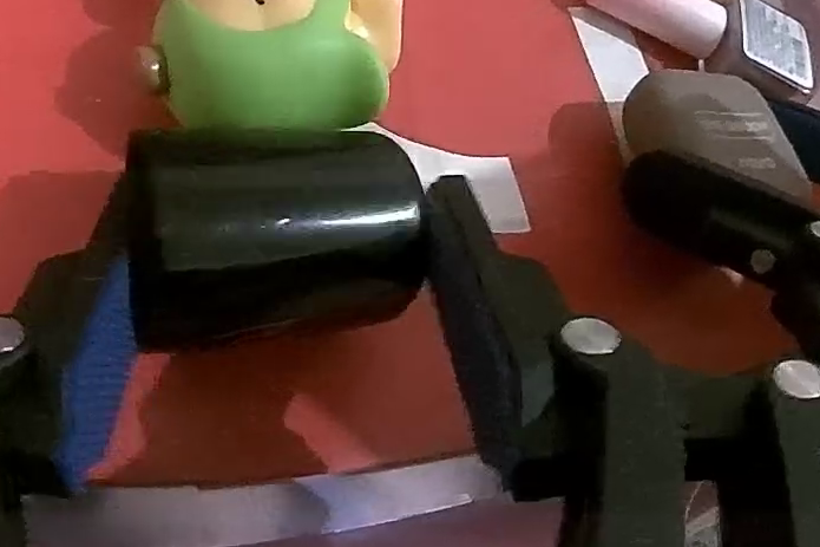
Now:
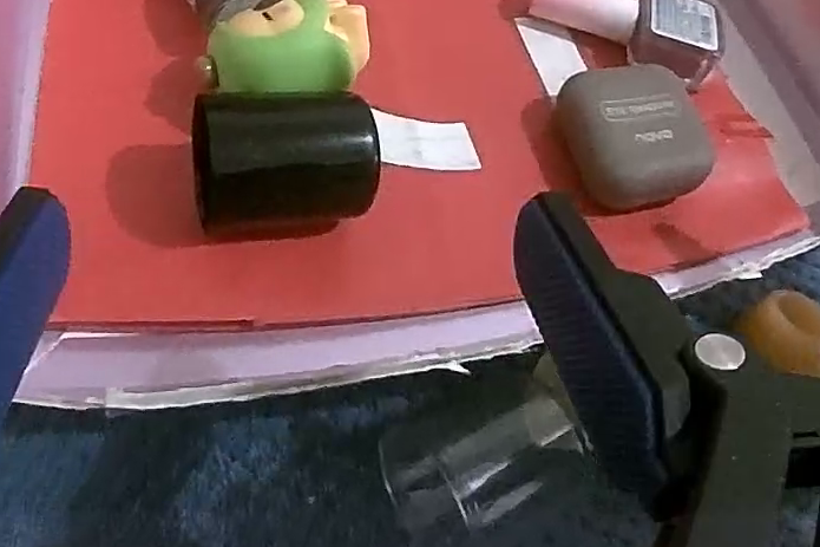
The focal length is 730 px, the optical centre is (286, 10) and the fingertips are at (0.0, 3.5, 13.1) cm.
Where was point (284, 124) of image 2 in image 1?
[282, 190]
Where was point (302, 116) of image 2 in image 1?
[310, 177]
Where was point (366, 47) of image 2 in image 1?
[396, 49]
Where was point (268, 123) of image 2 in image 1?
[256, 187]
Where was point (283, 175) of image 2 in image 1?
[276, 272]
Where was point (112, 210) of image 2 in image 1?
out of view
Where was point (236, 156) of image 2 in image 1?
[205, 243]
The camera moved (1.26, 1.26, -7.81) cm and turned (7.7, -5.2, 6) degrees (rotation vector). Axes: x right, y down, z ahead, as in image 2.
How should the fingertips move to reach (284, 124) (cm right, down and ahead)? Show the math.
Same point in image 1: (282, 190)
Lens distortion: small
With the camera's turn undone = (282, 190) rotated by (-7.7, 5.2, -6) degrees = (375, 295)
Disparity in y = 295 - 124 = 171 px
Pixels from centre = 295 - 10 = 285 px
Depth = (focal length × move down - pixels from centre × move ahead) / disparity = (730 × 1.26 - 285 × (-7.81)) / 171 = (919.8 - (-2225.85)) / 171 = 3145.65 / 171 = 18.4 cm
Right of the camera = (x - centre x) × depth / focal length = (284 - 286) × 18.4 / 730 = -0.1 cm
Down from the camera = (y - centre y) × depth / focal length = (124 - 10) × 18.4 / 730 = 2.9 cm
From the fingertips = (right, down, depth) - fingertips = (-0.1, 2.9, 18.4) - (0.0, 3.5, 13.1) = (-0.1, -0.6, 5.3) cm
Is that point where the fingertips would close? no
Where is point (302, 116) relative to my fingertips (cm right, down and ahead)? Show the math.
Same point in image 1: (310, 177)
Lens distortion: small
With the camera's turn undone = (310, 177) rotated by (-7.7, 5.2, -6) degrees = (403, 279)
Disparity in y = 279 - 116 = 163 px
Pixels from centre = 279 - 10 = 269 px
Depth = (focal length × move down - pixels from centre × move ahead) / disparity = (730 × 1.26 - 269 × (-7.81)) / 163 = (919.8 - (-2100.89)) / 163 = 3020.69 / 163 = 18.5 cm
Right of the camera = (x - centre x) × depth / focal length = (302 - 286) × 18.5 / 730 = 0.4 cm
Down from the camera = (y - centre y) × depth / focal length = (116 - 10) × 18.5 / 730 = 2.7 cm
From the fingertips = (right, down, depth) - fingertips = (0.4, 2.7, 18.5) - (0.0, 3.5, 13.1) = (0.4, -0.8, 5.4) cm
Is that point where the fingertips would close? no
